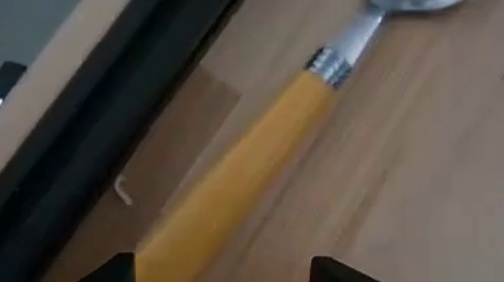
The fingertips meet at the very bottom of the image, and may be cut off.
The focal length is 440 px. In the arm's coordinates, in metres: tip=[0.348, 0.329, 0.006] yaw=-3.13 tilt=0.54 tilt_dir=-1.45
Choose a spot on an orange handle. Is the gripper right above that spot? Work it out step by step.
Orange handle: pixel (177, 252)
Spot straight below the gripper: (234, 280)
Error right in the picture ≈ -0.014 m
Error up in the picture ≈ 0.006 m
Picture right, in the arm's axes = (cos(yaw), sin(yaw)) = (cos(-3.13), sin(-3.13)) = (-1.000, -0.012)
Picture up, in the arm's axes = (-sin(yaw), cos(yaw)) = (0.012, -1.000)
Move = error right × picture right + error up × picture up = -0.014 × (-1.000, -0.012) + 0.006 × (0.012, -1.000) = (0.014, -0.006) m
Goal = tip + move = (0.348, 0.329) + (0.014, -0.006) = (0.362, 0.323) m
Length of the move = √(0.014² + (-0.006)²) = 0.015 m
Lined up (within 0.02 m)? 0.015 < 0.02, so yes
